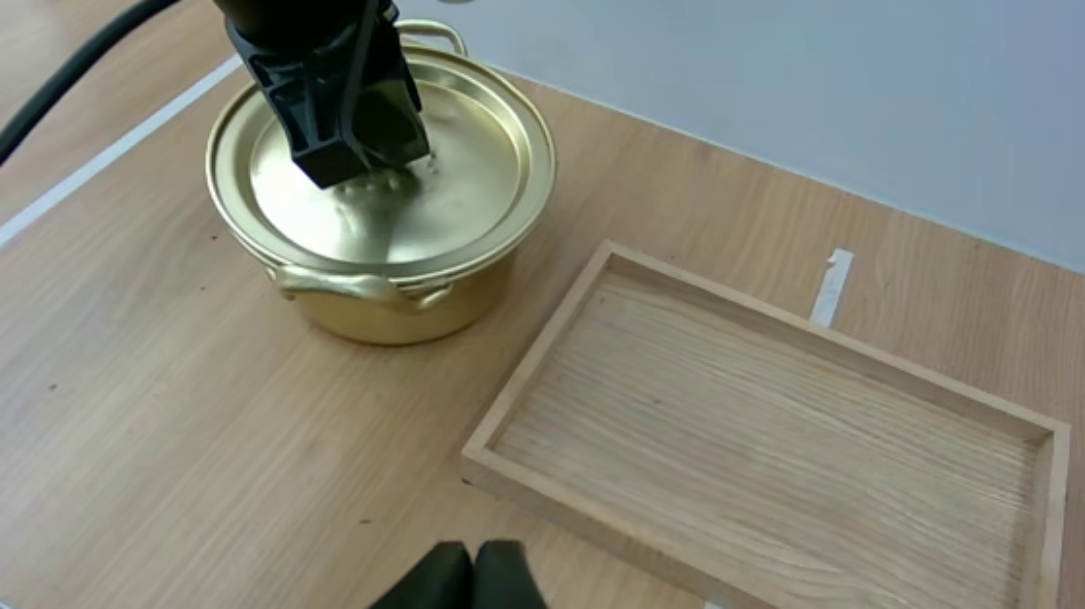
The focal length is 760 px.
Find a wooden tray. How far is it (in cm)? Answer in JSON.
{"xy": [771, 423], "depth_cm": 38.0}
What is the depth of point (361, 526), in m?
0.342
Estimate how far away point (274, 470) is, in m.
0.355
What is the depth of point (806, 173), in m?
0.510
